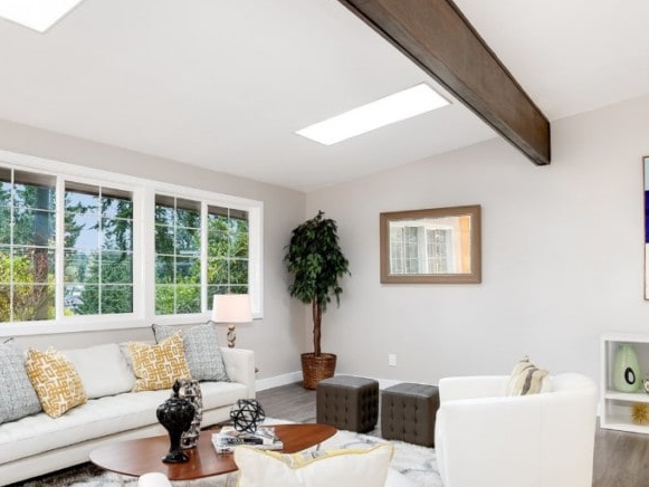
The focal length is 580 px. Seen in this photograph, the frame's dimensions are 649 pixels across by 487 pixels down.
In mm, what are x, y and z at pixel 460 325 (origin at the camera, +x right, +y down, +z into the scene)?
(1377, 848, 6196)

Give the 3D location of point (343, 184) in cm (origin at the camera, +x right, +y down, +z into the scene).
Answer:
(20, -69, 699)

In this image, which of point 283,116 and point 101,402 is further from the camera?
point 283,116

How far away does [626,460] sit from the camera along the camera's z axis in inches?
169

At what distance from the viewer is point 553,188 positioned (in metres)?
5.83

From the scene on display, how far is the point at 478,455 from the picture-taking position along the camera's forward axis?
314cm

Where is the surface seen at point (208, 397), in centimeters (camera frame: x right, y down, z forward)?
(-86, 113, 422)

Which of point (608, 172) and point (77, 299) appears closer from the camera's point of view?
point (77, 299)

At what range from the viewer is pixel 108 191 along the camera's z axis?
15.8 ft

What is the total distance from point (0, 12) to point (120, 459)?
7.61ft

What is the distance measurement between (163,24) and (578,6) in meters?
2.36

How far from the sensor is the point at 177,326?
5.25 m

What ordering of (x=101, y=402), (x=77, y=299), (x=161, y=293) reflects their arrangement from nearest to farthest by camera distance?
(x=101, y=402) → (x=77, y=299) → (x=161, y=293)

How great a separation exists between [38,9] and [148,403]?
2.48 metres

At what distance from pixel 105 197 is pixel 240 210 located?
185cm

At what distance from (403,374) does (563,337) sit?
5.48 ft

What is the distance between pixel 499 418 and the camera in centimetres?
312

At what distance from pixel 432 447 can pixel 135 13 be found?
3.43m

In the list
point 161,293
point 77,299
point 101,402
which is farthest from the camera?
point 161,293

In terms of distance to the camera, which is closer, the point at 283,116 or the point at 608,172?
the point at 283,116

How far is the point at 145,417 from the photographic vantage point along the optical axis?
373 cm

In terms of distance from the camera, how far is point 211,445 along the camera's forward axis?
309 centimetres

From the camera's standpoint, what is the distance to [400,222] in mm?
6604
